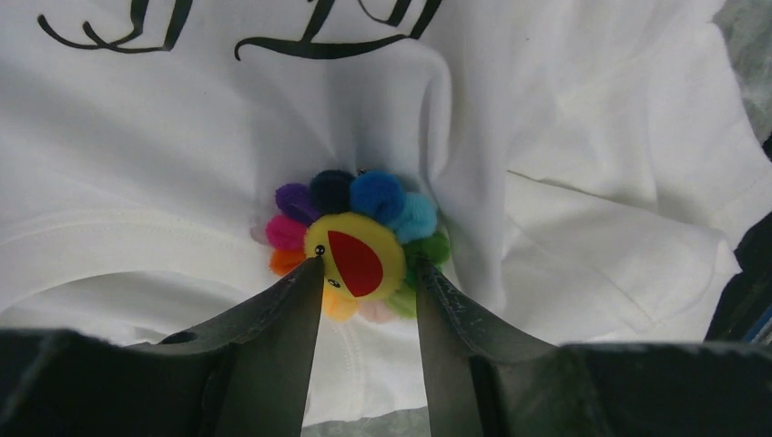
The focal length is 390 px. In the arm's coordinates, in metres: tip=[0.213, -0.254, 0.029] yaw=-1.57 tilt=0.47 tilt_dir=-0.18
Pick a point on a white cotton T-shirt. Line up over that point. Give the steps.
White cotton T-shirt: at (548, 111)
Spot straight below the gripper: (368, 267)
Error right in the image ≈ 0.065 m
Error up in the image ≈ 0.056 m
Image right, in the arm's axes = (cos(yaw), sin(yaw)) = (cos(-1.57), sin(-1.57)) = (0.001, -1.000)
Image up, in the arm's axes = (-sin(yaw), cos(yaw)) = (1.000, 0.001)
Move = error right × image right + error up × image up = 0.065 × (0.001, -1.000) + 0.056 × (1.000, 0.001) = (0.056, -0.065) m
New position = tip + move = (0.213, -0.254) + (0.056, -0.065) = (0.269, -0.319) m
Length of the move = √(0.056² + (-0.065)²) = 0.086 m
Already lined up (within 0.02 m)? 0.086 ≥ 0.02, so no
